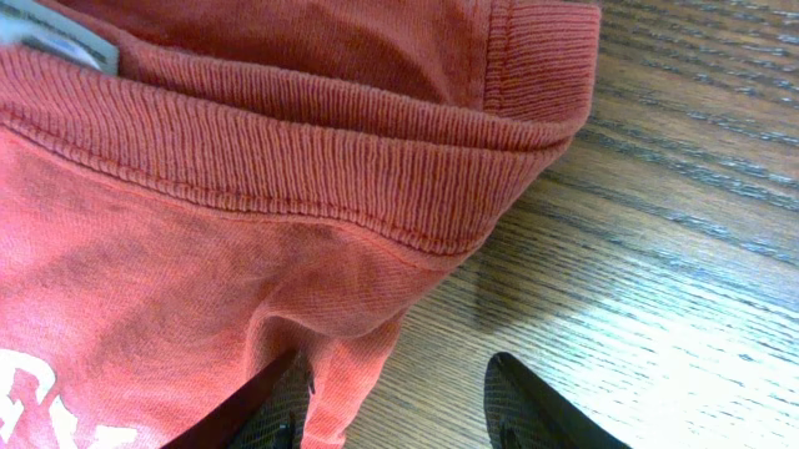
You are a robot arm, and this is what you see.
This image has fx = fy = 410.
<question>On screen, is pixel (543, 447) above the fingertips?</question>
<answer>No.</answer>
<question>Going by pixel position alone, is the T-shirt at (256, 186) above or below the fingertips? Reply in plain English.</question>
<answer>The T-shirt at (256, 186) appears above the fingertips in the picture.</answer>
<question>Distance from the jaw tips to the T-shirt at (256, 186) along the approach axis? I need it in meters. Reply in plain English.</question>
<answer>0.013 metres along the approach axis.</answer>
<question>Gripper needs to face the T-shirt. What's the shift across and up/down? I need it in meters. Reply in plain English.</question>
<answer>0.031 metres left and 0.041 metres up in the end effector's frame.</answer>
